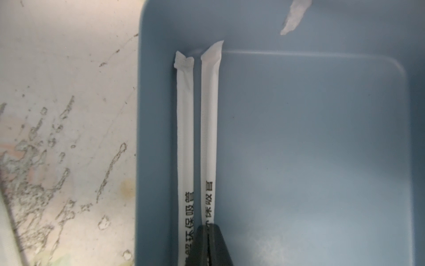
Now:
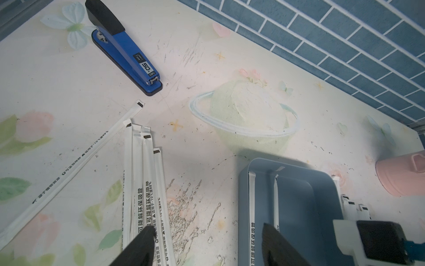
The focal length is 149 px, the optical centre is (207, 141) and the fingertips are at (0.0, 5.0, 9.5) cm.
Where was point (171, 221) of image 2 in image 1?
[11, 194]
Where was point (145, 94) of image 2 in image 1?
out of view
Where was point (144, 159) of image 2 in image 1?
out of view
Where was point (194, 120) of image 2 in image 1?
out of view
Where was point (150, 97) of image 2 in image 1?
out of view
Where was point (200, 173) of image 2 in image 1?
[71, 82]
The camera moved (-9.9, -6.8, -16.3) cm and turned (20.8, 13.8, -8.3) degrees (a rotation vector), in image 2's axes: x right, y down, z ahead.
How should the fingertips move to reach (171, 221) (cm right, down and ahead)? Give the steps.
In image 1: (11, 194)
Lens distortion: small
Without the rotation = (11, 194) rotated by (-20.8, -13.8, 8.3) degrees = (-253, 266)
Shift in x = -253 − 171 = -424 px
Pixels from centre = -253 − 207 = -460 px
Depth = (focal length × move right − pixels from centre × move ahead) ÷ shift = (149 × (-9.9) − (-460) × (-16.3)) ÷ (-424) = (-1475.1 − 7498) ÷ (-424) = -8973.1 ÷ (-424) = 21.2 cm
Right of the camera ≈ -5.1 cm
Down from the camera ≈ 10.6 cm
Offset = (right, down, depth) − fingertips = (-5.1, 10.6, 21.2) − (0.0, 5.0, 9.5) = (-5.1, 5.6, 11.7) cm
Is that point where the fingertips would close? no
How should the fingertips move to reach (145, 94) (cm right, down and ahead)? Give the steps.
In image 1: out of view, so can't triangulate
Depth ≈ 26.9 cm
Right of the camera ≈ -11.3 cm
Down from the camera ≈ -8.1 cm
Offset = (right, down, depth) − fingertips = (-11.3, -8.1, 26.9) − (0.0, 5.0, 9.5) = (-11.3, -13.1, 17.4) cm
Is that point where the fingertips would close? no
